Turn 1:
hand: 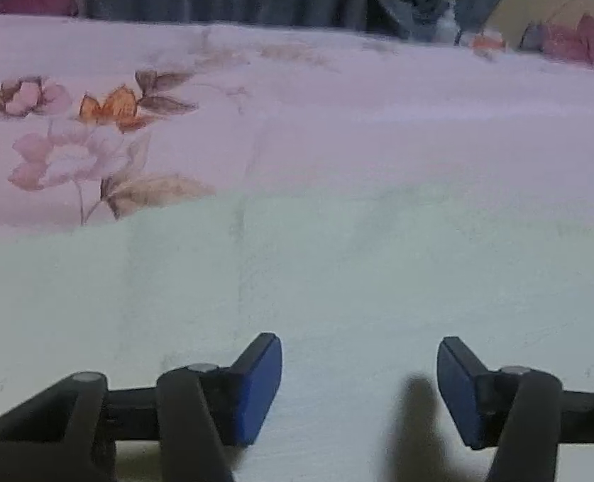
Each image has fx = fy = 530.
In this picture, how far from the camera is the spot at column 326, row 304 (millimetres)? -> 191 mm
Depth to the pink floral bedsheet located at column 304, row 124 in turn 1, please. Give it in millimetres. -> 282 mm
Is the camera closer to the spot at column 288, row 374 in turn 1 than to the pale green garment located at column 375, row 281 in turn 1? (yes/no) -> Yes
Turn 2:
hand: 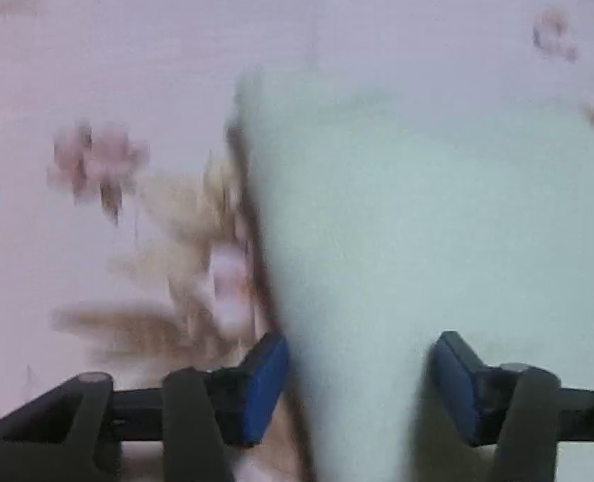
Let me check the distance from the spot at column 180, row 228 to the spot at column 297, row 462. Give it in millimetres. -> 107 mm
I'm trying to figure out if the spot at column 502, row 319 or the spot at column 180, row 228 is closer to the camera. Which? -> The spot at column 502, row 319
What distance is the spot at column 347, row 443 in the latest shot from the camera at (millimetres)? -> 140 mm
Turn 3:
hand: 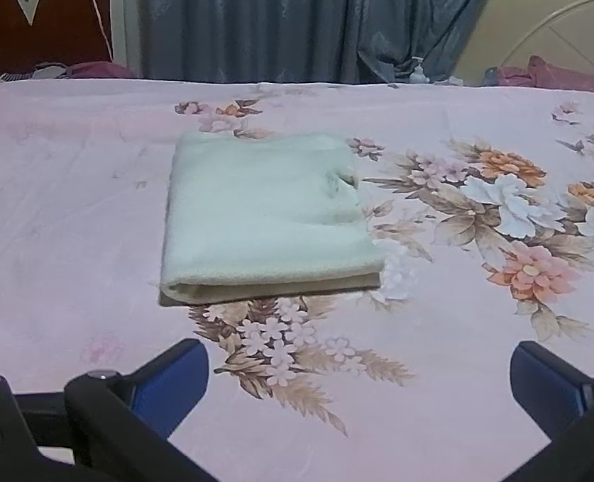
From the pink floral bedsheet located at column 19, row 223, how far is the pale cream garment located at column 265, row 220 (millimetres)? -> 264 mm
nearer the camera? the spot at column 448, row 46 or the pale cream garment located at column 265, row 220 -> The pale cream garment located at column 265, row 220
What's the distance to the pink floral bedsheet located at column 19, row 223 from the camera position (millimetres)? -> 496 mm
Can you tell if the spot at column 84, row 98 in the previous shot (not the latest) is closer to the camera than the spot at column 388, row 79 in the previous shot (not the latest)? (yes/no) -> Yes
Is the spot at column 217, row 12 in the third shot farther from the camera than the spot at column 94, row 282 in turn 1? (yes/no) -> Yes
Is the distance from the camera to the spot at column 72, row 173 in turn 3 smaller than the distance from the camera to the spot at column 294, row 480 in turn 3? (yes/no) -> No
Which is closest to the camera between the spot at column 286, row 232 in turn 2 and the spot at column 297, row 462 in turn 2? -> The spot at column 297, row 462 in turn 2
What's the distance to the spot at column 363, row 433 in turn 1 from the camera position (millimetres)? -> 152 mm
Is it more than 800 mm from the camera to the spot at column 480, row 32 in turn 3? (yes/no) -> Yes
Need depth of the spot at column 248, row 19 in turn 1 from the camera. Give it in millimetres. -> 1368 mm
